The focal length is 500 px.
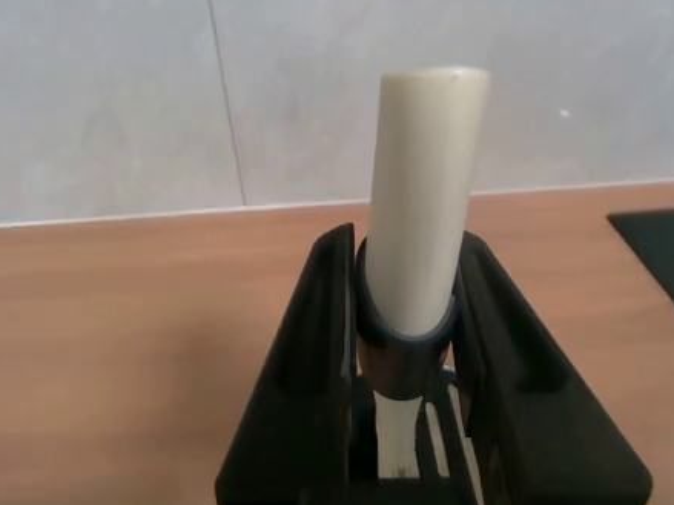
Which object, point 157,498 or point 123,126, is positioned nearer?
point 157,498

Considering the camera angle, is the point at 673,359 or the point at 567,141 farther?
the point at 567,141

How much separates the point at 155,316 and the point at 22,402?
0.457ft

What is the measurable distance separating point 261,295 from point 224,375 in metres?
0.107

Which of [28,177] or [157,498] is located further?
[28,177]

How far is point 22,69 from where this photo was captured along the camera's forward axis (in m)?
0.559

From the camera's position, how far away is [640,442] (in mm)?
434

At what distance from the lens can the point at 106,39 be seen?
54.4 centimetres

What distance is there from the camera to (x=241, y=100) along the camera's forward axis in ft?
1.976

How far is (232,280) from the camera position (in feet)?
1.897

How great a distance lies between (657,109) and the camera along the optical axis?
660 mm

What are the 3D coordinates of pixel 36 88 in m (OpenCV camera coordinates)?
(-0.334, -0.183, 0.574)

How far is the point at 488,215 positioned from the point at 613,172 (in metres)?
0.222

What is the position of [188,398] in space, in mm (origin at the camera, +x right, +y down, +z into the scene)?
(-138, 136, 466)

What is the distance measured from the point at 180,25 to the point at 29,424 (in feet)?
1.366

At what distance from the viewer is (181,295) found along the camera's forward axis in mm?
559

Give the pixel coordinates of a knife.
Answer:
(427,184)

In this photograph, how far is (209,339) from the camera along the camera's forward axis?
0.515 meters
